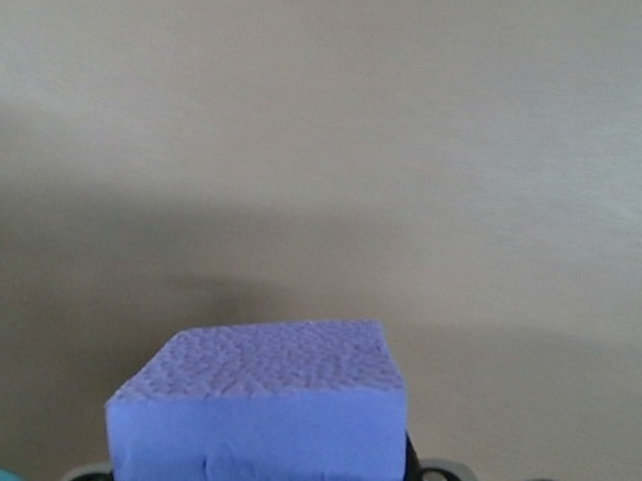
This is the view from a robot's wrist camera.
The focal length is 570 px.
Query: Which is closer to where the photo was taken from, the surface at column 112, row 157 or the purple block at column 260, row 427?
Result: the purple block at column 260, row 427
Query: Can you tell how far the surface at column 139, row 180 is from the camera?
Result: approximately 29.0 cm
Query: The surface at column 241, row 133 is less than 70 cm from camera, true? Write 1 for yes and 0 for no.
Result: 1
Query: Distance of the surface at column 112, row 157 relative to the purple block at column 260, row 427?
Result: approximately 21.8 cm
